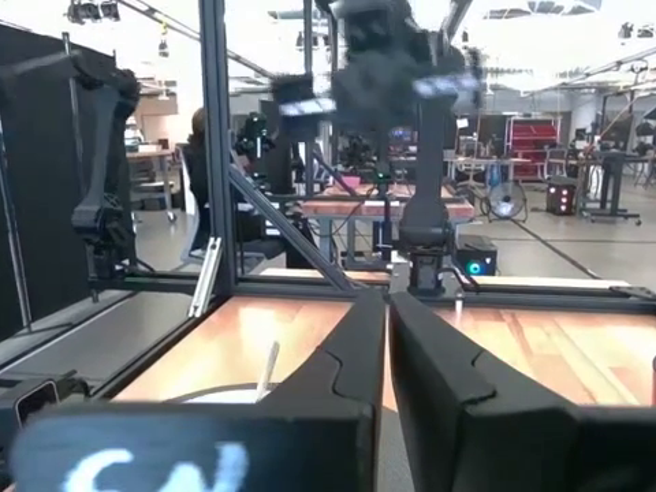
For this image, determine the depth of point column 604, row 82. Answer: 3.89 m
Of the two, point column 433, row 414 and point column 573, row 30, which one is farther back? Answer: point column 573, row 30
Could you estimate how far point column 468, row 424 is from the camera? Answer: 0.06 m
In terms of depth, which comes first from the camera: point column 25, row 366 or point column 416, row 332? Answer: point column 416, row 332
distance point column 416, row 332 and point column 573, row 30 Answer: 4.71 m
